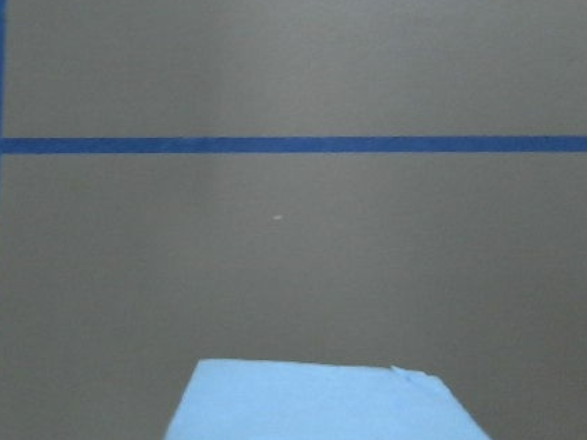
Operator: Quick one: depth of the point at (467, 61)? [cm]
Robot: 40 centimeters
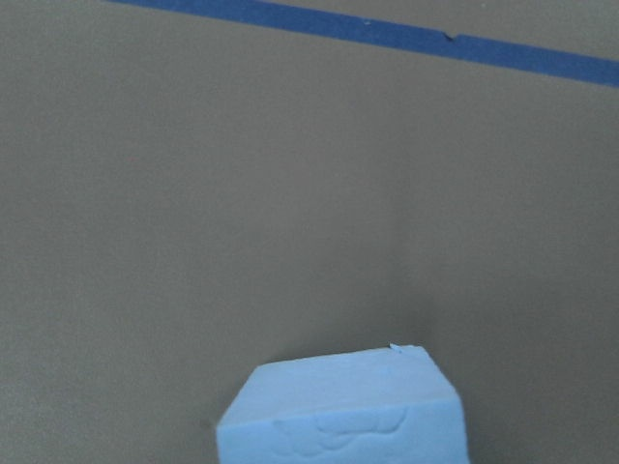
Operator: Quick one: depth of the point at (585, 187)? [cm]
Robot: 17 centimeters
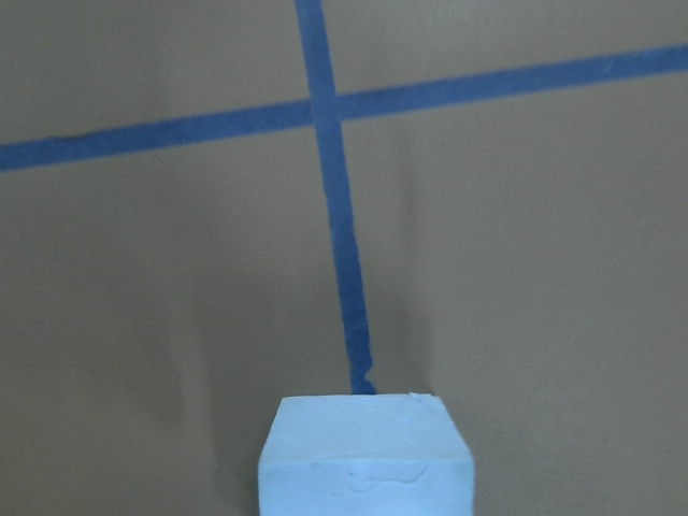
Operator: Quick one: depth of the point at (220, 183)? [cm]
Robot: 20 centimeters
